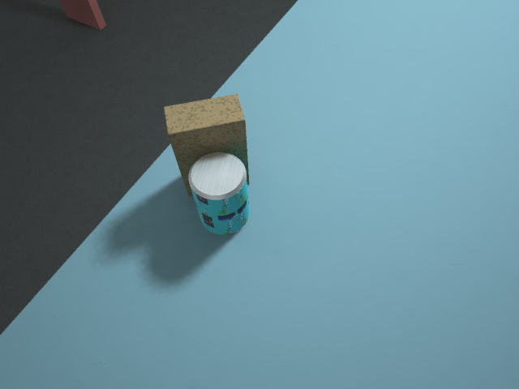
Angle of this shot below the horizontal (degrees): 59 deg
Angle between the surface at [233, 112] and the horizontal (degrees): 0 deg
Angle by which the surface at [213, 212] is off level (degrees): 90 deg
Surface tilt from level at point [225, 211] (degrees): 90 deg
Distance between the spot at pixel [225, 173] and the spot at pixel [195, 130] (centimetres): 6 cm
